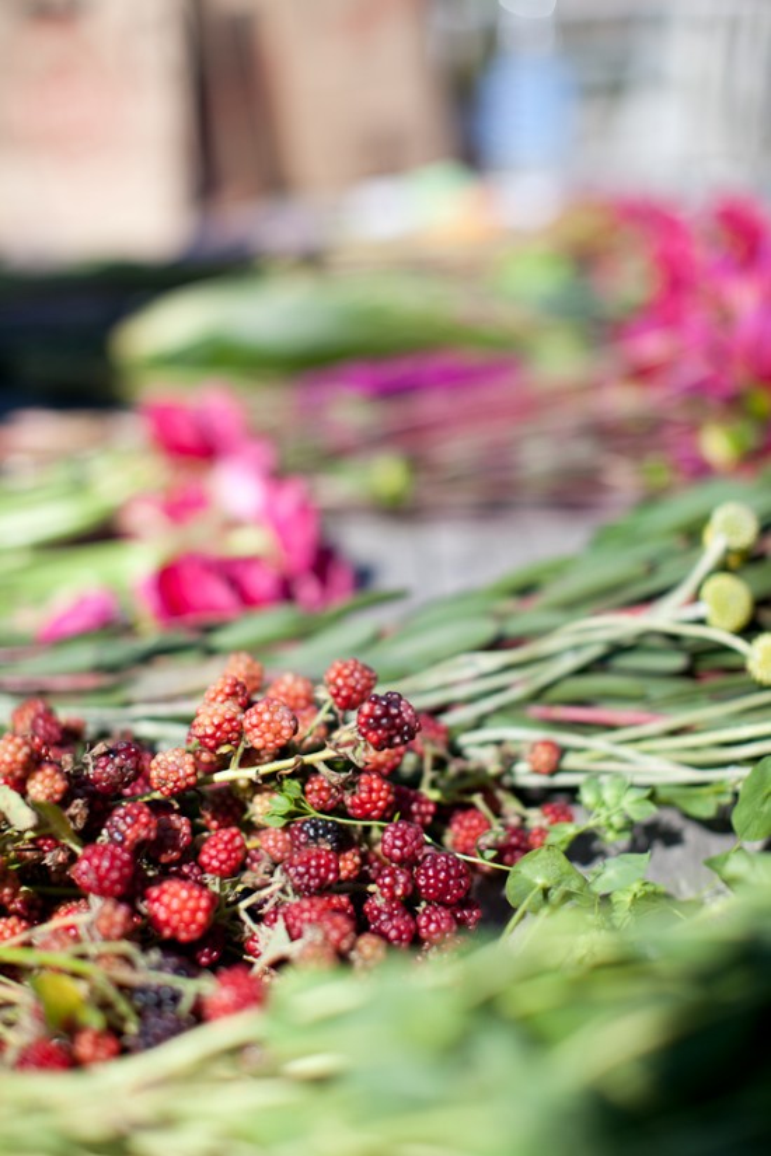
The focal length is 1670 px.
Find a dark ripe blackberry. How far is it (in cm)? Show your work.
Position in the image: (157, 1030)
Endpoints: (124, 1043), (191, 1016)
Size in pixels = √((191 - 124)² + (1043 - 1016)²) = 72 px
Real size ≈ 1.6 cm
Distance = focal length · real size / size in pixels = 1670 · 1.6 / 72 = 37.1 cm
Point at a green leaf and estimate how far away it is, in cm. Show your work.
Position in the image: (544, 879)
Endpoints: (506, 884), (581, 875)
Size in pixels = √((581 - 506)² + (884 - 875)²) = 76 px
Real size ≈ 1.9 cm
Distance = focal length · real size / size in pixels = 1670 · 1.9 / 76 = 41.8 cm
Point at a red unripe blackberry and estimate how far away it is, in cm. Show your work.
Position in the image: (180, 910)
Endpoints: (145, 898), (213, 918)
Size in pixels = √((213 - 145)² + (918 - 898)²) = 71 px
Real size ≈ 1.7 cm
Distance = focal length · real size / size in pixels = 1670 · 1.7 / 71 = 40.0 cm
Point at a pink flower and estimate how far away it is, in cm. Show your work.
Position in the image: (209, 587)
Endpoints: (139, 594), (281, 580)
Size in pixels = √((281 - 139)² + (594 - 580)²) = 143 px
Real size ≈ 5.8 cm
Distance = focal length · real size / size in pixels = 1670 · 5.8 / 143 = 67.7 cm
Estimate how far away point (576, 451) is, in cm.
87.7
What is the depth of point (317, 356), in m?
1.124
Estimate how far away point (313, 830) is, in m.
0.424
